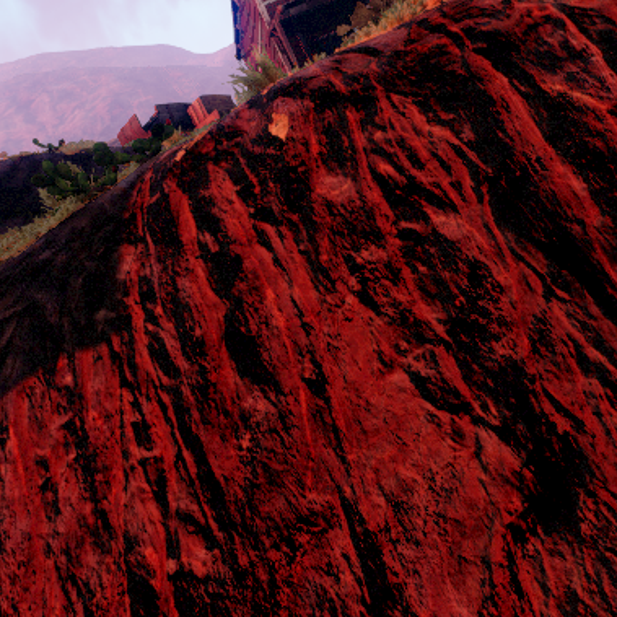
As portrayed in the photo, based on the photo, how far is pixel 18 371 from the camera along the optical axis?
10.8 feet

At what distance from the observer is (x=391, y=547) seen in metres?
1.99

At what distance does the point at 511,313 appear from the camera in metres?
2.03

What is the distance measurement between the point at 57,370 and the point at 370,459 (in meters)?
1.98

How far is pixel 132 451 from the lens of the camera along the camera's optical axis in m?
2.64

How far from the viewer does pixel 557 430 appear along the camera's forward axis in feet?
6.19

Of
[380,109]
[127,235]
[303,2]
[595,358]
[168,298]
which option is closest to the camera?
[595,358]

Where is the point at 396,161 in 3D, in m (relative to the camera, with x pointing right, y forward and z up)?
(0.42, 2.43, 0.68)

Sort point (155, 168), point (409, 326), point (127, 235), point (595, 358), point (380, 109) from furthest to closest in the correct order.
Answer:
point (155, 168) → point (127, 235) → point (380, 109) → point (409, 326) → point (595, 358)

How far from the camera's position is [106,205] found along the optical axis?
12.1 ft

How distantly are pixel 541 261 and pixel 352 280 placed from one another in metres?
0.82

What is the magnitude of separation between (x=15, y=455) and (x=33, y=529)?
1.49ft

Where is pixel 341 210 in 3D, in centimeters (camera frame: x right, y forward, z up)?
(16, 250, 47)

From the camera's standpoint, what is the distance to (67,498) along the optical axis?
9.07ft

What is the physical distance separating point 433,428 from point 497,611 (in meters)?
0.68

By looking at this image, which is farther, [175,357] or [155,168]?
[155,168]

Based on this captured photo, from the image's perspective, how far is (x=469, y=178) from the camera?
7.38 feet

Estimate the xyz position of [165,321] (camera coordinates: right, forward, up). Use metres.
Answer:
(-0.75, 2.82, -0.07)

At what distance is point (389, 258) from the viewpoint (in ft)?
7.65

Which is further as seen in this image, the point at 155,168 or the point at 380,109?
the point at 155,168

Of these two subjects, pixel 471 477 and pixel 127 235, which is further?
pixel 127 235

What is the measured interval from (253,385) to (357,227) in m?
0.89

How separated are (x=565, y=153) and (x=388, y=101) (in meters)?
0.90
